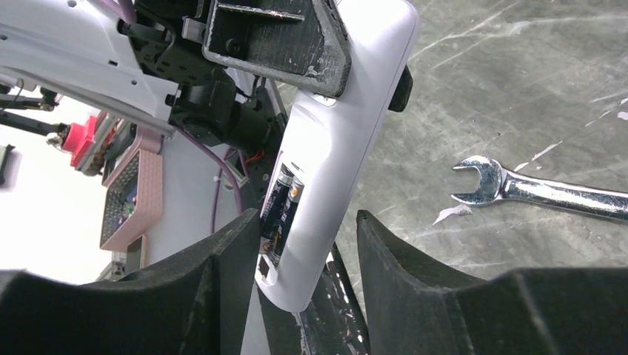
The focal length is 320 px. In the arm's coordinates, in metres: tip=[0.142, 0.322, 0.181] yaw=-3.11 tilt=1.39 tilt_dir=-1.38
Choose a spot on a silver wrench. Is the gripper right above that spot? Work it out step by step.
Silver wrench: pixel (504, 185)
Going straight down, the gripper lands at: (444, 268)
Offset right in the image: about 0.060 m
Offset up in the image: about 0.057 m
Image right, in the arm's axes = (cos(yaw), sin(yaw)) = (cos(-3.11), sin(-3.11)) = (-1.000, -0.032)
Image up, in the arm's axes = (-sin(yaw), cos(yaw)) = (0.032, -1.000)
Move = offset right * image right + offset up * image up = 0.060 * (-1.000, -0.032) + 0.057 * (0.032, -1.000) = (-0.058, -0.059) m
Goal = tip + move = (0.142, 0.322) + (-0.058, -0.059) = (0.084, 0.263) m
Distance to move = sqrt((-0.058)^2 + (-0.059)^2) = 0.083 m
Lined up (within 0.02 m)? 0.083 >= 0.02, so no
